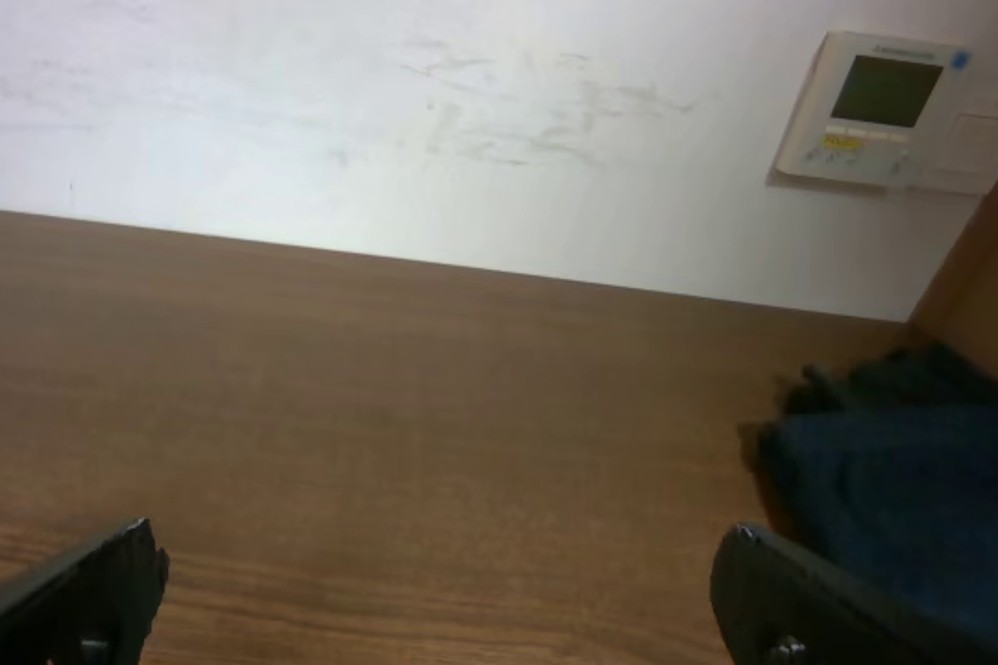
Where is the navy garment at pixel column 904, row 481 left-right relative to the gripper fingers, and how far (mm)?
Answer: right: 284
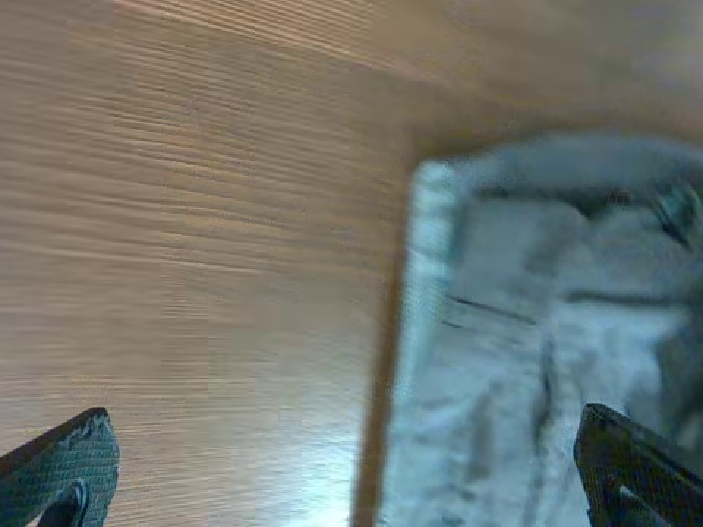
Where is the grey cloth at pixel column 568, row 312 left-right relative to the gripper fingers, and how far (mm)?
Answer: right: 135
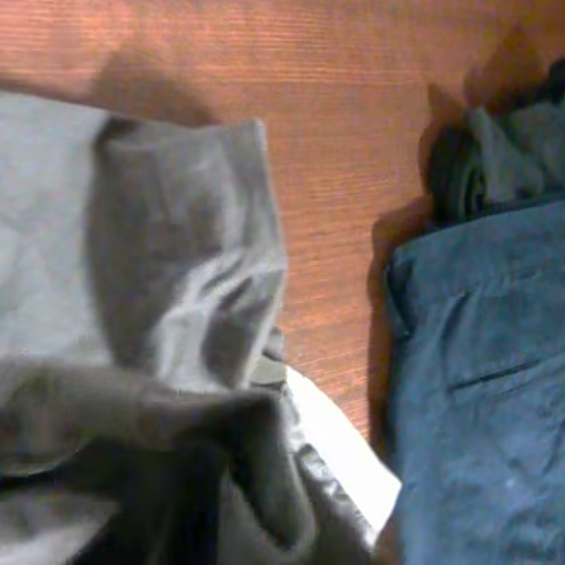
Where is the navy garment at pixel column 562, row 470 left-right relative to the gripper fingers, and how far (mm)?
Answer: right: 225
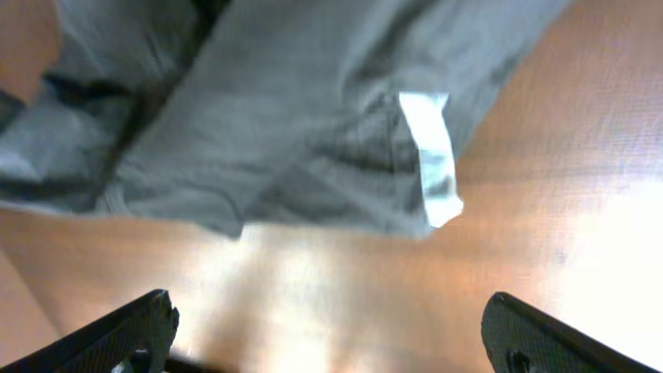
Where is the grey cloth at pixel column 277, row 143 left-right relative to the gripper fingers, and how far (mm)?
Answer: left: 46
